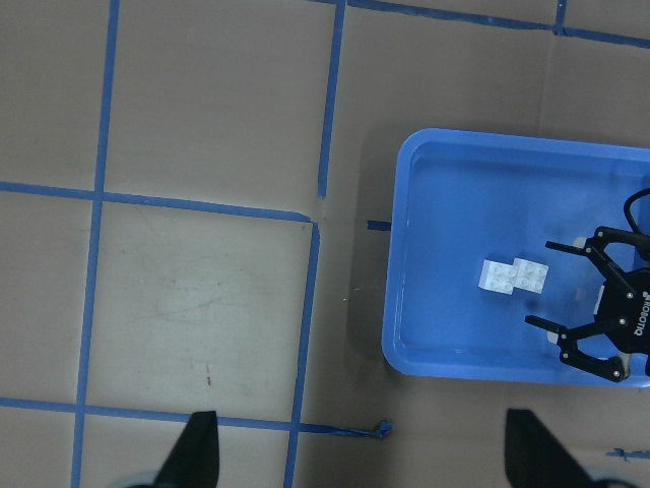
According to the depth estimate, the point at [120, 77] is 51.0 cm from the camera.
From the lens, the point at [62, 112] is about 50.9 cm away.
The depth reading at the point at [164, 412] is 53.5 cm.
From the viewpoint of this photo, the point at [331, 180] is 52.8 cm away.
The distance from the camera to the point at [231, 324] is 53.2 cm.
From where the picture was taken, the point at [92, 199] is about 51.6 cm away.
